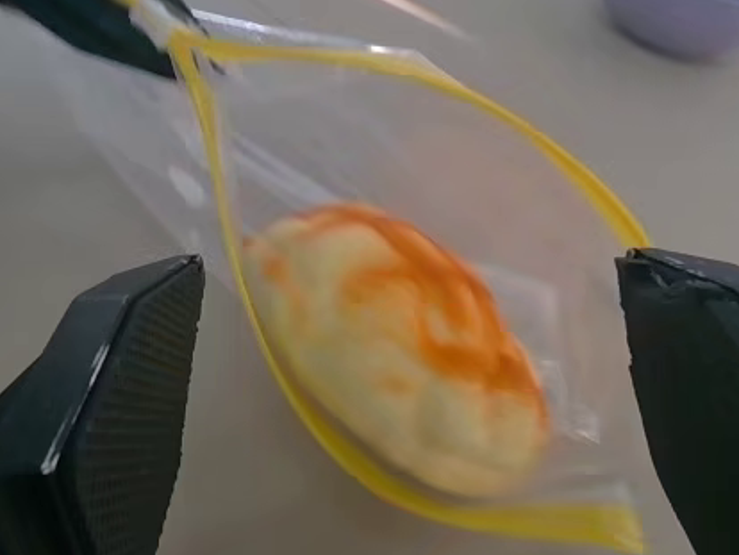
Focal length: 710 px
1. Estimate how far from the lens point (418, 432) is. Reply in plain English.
In this image, the depth of point (418, 432) is roughly 17.3 centimetres.
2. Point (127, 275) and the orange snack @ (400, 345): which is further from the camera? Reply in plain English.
Of the two, point (127, 275) and the orange snack @ (400, 345), the farther is the orange snack @ (400, 345).
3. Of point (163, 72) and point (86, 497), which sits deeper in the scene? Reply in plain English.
Comparing point (86, 497) and point (163, 72), the more distant object is point (163, 72).
